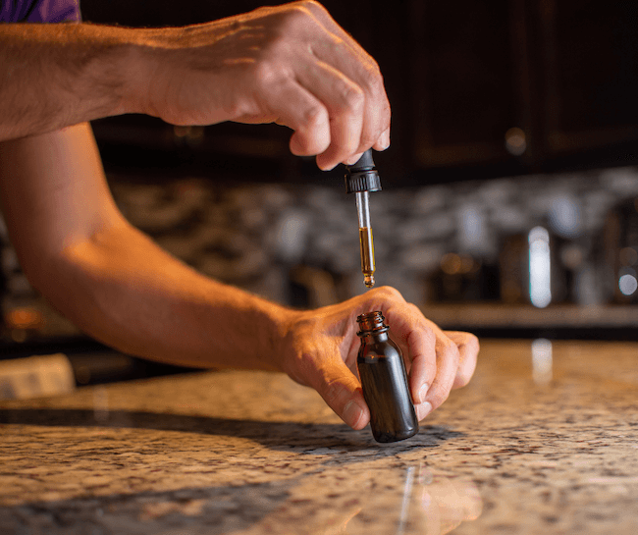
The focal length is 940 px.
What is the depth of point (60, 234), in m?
0.764
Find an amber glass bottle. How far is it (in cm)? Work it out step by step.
Position in the image: (384, 381)
Edges: (368, 312), (398, 440)
Size in pixels = sqrt((398 - 368)^2 + (440 - 312)^2) = 131 px
True size ≈ 7.7 cm
Depth = focal length * true size / size in pixels = 940 * 7.7 / 131 = 55.3 cm
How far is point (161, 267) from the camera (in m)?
0.744
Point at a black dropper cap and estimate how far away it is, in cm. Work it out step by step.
Position in the image: (362, 175)
Edges: (354, 192), (371, 149)
Size in pixels = sqrt((371 - 354)^2 + (192 - 149)^2) = 46 px
True size ≈ 2.8 cm
Depth = focal length * true size / size in pixels = 940 * 2.8 / 46 = 57.2 cm
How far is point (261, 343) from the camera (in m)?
0.662
